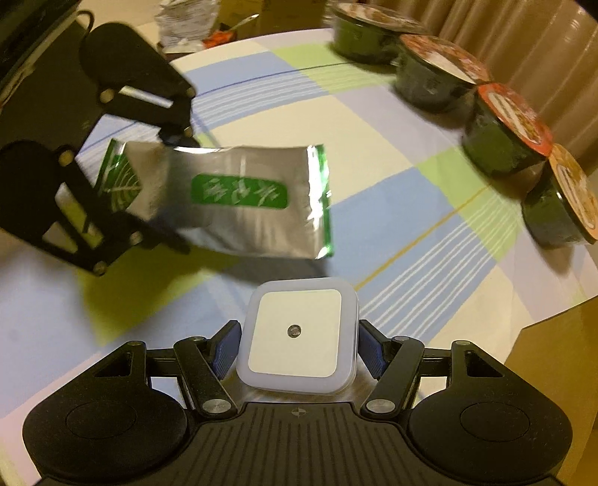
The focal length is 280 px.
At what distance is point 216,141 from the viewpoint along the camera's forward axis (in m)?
0.248

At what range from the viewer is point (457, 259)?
0.774ft

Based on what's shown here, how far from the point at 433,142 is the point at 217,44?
0.847 metres

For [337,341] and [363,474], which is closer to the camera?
[363,474]

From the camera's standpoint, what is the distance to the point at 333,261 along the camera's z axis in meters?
0.215

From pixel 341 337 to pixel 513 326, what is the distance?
0.234 metres

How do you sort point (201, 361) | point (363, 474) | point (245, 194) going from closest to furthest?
point (363, 474), point (201, 361), point (245, 194)

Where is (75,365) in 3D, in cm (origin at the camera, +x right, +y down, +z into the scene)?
(-16.0, 7.6, 14.6)

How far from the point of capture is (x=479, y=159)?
11.44 inches

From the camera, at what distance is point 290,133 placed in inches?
10.46

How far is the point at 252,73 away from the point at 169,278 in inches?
11.24

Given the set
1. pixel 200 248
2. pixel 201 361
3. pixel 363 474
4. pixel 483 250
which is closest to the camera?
pixel 363 474

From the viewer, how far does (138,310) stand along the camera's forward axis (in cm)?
17.4

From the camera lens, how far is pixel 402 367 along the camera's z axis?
0.242 feet

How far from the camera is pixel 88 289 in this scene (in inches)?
6.74

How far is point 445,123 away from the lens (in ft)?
1.086

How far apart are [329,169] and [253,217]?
0.393 feet

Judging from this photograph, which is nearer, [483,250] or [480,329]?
[480,329]

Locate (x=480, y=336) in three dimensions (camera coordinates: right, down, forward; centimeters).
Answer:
(16.7, 6.9, 20.8)

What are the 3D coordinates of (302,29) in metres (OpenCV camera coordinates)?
(0.027, -0.975, 0.887)

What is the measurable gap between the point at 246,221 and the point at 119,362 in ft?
0.369

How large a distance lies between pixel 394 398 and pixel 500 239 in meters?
0.297
